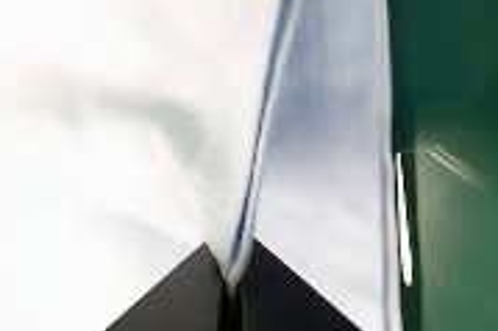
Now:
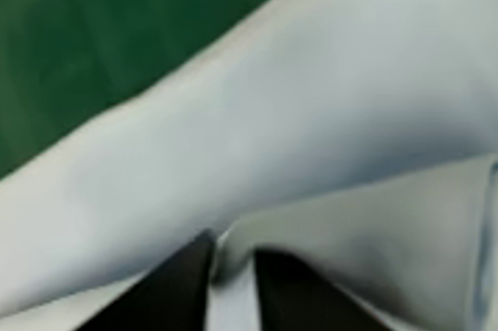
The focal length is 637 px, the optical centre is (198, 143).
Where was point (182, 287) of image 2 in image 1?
on the gripper
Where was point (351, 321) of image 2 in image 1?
on the gripper
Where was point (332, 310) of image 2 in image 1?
on the gripper
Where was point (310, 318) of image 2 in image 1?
on the gripper
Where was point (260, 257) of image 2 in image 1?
on the gripper
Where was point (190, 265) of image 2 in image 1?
on the gripper
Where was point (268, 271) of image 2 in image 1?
on the gripper
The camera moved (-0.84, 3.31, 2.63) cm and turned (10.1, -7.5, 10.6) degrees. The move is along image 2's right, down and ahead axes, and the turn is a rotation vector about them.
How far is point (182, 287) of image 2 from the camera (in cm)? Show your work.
Match in image 1: it moves with the camera, so can't triangulate
Estimated depth ≈ 12.7 cm
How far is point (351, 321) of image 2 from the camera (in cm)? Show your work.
Match in image 1: it moves with the camera, so can't triangulate
Estimated depth ≈ 11.0 cm
